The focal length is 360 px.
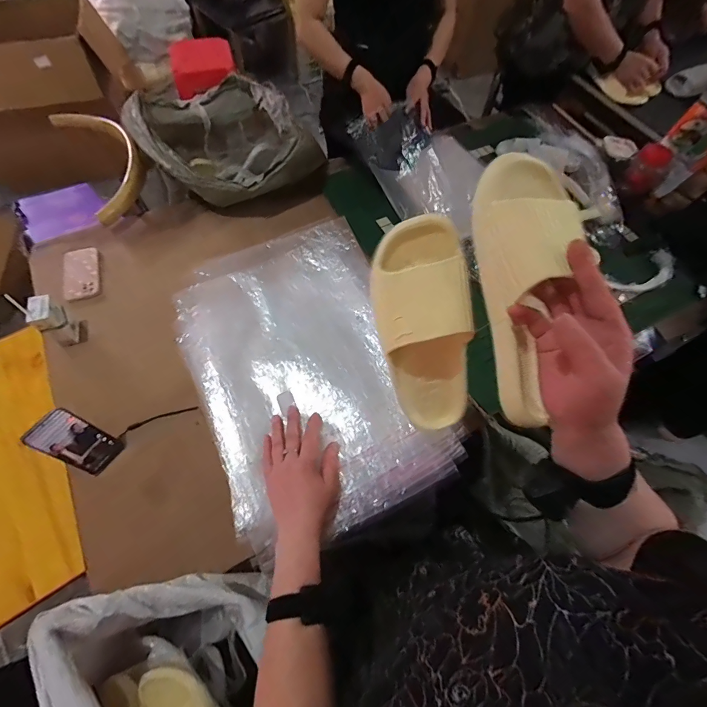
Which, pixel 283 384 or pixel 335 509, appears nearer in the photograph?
pixel 335 509

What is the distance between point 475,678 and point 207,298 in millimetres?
578

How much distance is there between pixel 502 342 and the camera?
34.3cm

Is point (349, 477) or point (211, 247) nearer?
point (349, 477)

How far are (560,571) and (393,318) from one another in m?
0.26

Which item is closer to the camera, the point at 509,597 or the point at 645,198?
the point at 509,597

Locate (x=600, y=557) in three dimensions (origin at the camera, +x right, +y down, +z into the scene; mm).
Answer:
(254, 210, 372)

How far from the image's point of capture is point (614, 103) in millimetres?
1404

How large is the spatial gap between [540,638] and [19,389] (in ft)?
3.54

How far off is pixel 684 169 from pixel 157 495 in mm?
1821

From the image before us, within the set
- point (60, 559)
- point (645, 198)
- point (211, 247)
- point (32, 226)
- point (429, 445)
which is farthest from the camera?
point (645, 198)

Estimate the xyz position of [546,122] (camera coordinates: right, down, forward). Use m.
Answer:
(0.796, -0.950, 1.490)

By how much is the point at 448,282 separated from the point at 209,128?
4.254 feet

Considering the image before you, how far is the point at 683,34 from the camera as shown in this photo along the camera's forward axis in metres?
1.79

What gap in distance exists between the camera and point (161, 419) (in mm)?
765

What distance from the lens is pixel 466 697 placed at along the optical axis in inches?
8.46

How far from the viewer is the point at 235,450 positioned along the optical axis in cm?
50.8

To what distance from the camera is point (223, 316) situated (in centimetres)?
59.2

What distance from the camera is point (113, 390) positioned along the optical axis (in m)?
0.81

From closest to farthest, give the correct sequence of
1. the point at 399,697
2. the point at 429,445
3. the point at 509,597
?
the point at 399,697, the point at 509,597, the point at 429,445

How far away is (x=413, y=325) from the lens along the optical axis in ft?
1.25

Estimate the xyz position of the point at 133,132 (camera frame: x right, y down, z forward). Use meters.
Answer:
(-0.641, -0.645, 1.055)

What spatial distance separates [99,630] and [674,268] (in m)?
1.66
